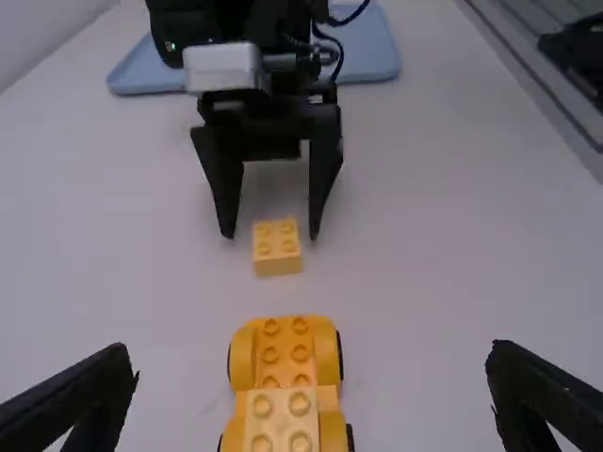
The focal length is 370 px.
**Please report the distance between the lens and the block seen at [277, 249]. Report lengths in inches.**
10 in.

